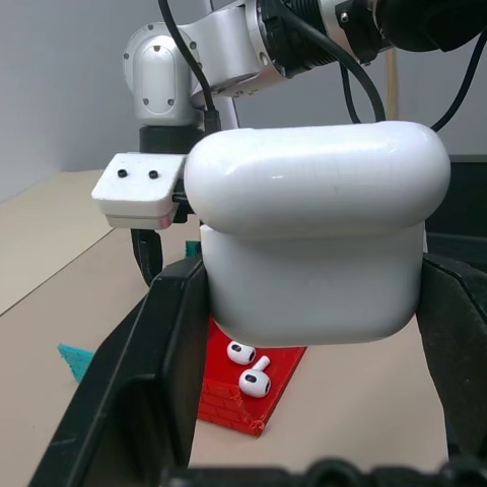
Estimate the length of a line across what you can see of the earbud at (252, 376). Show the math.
True size ≈ 1.6 cm
Edge pixels: (240, 376), (268, 376)
Size in the image = 268 - 240 = 28 px
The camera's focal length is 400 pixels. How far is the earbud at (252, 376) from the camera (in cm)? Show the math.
Depth = focal length * true size / size in the image = 400 * 1.6 / 28 = 22.9 cm
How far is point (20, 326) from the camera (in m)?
0.341
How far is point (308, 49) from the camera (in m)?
0.265
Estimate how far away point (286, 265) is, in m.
0.086
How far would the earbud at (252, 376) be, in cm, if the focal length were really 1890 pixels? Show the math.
Depth = focal length * true size / size in the image = 1890 * 1.6 / 28 = 108.0 cm
